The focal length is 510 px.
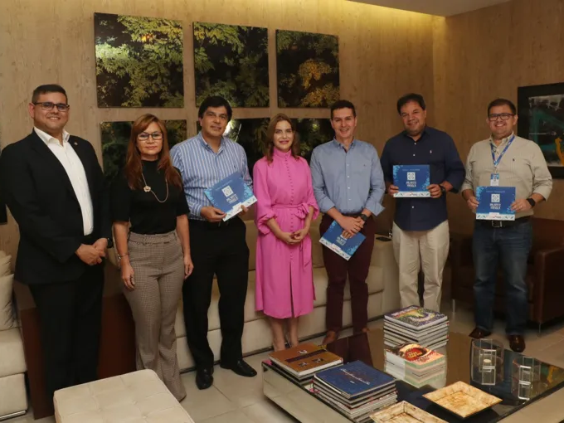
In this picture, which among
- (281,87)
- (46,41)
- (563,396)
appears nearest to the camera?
(563,396)

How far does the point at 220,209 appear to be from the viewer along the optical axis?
119 inches

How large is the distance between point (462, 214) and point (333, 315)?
2761 millimetres

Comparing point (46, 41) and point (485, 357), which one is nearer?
point (485, 357)

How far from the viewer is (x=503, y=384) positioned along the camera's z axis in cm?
255

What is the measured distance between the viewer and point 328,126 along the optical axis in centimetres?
525

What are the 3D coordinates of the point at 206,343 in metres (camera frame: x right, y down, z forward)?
(-0.48, 0.84, 3.26)

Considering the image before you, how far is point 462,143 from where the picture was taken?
19.3 feet

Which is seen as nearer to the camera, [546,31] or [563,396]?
[563,396]

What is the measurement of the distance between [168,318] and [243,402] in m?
0.67

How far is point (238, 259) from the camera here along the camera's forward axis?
321 centimetres

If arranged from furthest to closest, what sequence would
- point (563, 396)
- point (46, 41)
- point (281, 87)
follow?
1. point (281, 87)
2. point (46, 41)
3. point (563, 396)

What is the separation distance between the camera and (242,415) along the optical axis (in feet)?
9.47

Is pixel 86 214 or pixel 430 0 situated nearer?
pixel 86 214

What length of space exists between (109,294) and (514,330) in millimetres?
2836

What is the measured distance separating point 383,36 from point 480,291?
3137mm

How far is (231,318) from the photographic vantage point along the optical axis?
330cm

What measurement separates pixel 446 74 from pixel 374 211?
3172 mm

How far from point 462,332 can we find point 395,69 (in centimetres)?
308

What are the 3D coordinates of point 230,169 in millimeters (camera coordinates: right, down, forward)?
(-322, -260, 3184)

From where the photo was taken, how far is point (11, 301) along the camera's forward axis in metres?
3.09

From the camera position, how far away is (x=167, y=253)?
112 inches

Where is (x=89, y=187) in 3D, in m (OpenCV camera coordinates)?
(-1.03, -0.13, 2.74)
